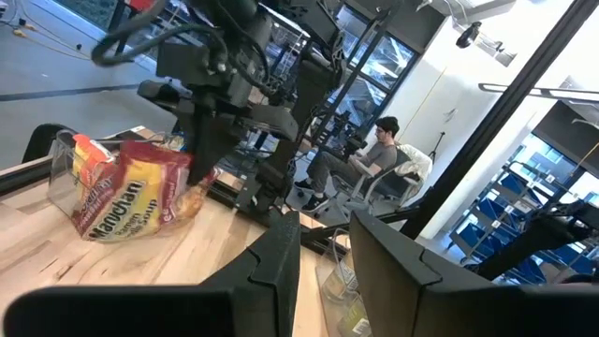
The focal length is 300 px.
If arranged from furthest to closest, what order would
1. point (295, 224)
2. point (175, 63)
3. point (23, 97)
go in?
point (23, 97) > point (175, 63) > point (295, 224)

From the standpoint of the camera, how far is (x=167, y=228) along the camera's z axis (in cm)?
55.8

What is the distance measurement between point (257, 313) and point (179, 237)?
0.57 m

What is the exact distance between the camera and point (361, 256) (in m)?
0.09

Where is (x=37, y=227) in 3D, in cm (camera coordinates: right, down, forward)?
(-36.8, 7.7, 41.9)

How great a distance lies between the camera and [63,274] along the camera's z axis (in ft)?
1.25

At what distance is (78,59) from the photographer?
3.29m

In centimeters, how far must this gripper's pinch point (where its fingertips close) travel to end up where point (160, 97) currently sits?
30.2

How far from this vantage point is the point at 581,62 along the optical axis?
319.1cm

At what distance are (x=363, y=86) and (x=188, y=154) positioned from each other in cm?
439.9

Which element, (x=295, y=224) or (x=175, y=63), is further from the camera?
(x=175, y=63)

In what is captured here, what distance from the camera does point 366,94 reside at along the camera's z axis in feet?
14.59

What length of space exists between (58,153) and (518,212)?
195.38 inches

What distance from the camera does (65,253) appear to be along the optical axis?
1.341 ft

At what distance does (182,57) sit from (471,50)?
4812mm

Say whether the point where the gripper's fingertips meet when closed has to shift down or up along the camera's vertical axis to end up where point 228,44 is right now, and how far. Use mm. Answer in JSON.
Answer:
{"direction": "up", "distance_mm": 151}

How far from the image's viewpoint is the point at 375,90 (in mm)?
4430

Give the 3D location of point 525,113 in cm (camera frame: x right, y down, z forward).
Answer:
(282.2, -72.8, 377.6)

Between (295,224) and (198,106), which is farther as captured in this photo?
(198,106)

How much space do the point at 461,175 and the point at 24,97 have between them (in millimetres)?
2800

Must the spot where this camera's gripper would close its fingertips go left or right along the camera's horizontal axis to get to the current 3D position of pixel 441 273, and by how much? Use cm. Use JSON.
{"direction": "right", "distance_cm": 1.9}

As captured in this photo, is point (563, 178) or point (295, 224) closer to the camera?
point (295, 224)

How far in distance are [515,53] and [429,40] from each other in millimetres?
1071

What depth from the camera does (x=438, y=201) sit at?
738mm

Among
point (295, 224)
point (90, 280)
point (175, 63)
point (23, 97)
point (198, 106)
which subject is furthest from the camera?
point (23, 97)

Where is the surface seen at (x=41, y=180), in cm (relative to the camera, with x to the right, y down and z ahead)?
(-42.6, 1.4, 49.2)

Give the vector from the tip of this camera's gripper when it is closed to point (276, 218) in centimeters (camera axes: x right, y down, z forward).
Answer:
(-7.3, 9.9, 65.5)
